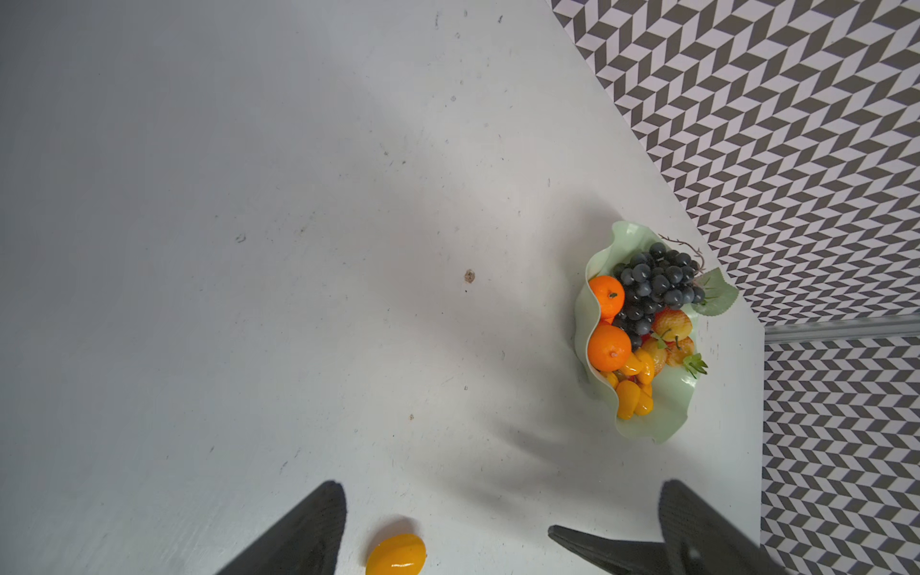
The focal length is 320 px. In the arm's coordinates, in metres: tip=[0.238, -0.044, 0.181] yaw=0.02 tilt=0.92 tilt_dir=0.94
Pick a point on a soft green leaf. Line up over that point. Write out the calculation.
Soft green leaf: pixel (720, 298)
Spot straight below the gripper: (339, 426)
Offset right in the picture: about 0.367 m
Offset up in the picture: about 0.113 m
Picture right, in the arm's axes = (cos(yaw), sin(yaw)) = (cos(0.02), sin(0.02)) = (1.000, 0.020)
Picture up, in the arm's axes = (-sin(yaw), cos(yaw)) = (-0.020, 1.000)
Move = offset right * picture right + offset up * picture up = 0.367 * (1.000, 0.020) + 0.113 * (-0.020, 1.000) = (0.365, 0.120) m
Goal = tip + move = (0.238, -0.044) + (0.365, 0.120) = (0.603, 0.076) m
Length of the move = sqrt(0.365^2 + 0.120^2) = 0.384 m
Lined up to begin with (within 0.02 m)? 0.384 >= 0.02, so no
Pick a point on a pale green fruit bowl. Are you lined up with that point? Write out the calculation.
Pale green fruit bowl: pixel (675, 384)
Spot straight below the gripper: (339, 426)
Offset right in the picture: about 0.369 m
Offset up in the picture: about 0.024 m
Picture right, in the arm's axes = (cos(yaw), sin(yaw)) = (cos(0.02), sin(0.02)) = (1.000, 0.020)
Picture up, in the arm's axes = (-sin(yaw), cos(yaw)) = (-0.020, 1.000)
Move = offset right * picture right + offset up * picture up = 0.369 * (1.000, 0.020) + 0.024 * (-0.020, 1.000) = (0.369, 0.031) m
Goal = tip + move = (0.238, -0.044) + (0.369, 0.031) = (0.607, -0.013) m
Length of the move = sqrt(0.369^2 + 0.031^2) = 0.370 m
Lined up (within 0.02 m)? 0.370 >= 0.02, so no
